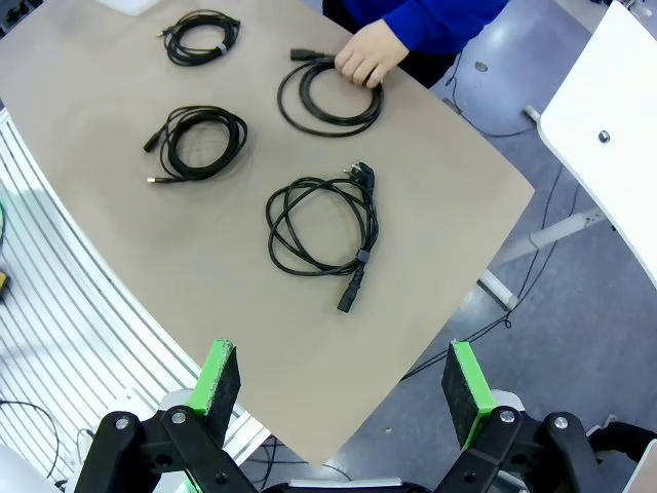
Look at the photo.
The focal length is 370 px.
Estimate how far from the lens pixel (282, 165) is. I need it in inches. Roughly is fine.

approximately 22 in

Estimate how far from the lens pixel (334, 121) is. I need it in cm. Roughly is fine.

approximately 58 cm

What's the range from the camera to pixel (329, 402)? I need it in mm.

approximately 488 mm

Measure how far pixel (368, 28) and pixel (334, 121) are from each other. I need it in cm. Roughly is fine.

approximately 18 cm

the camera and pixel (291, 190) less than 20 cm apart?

nope

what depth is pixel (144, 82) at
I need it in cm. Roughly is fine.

approximately 56 cm

